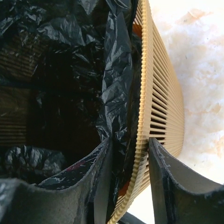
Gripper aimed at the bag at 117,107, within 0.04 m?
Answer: Yes
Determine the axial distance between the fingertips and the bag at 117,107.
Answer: 0.013 m
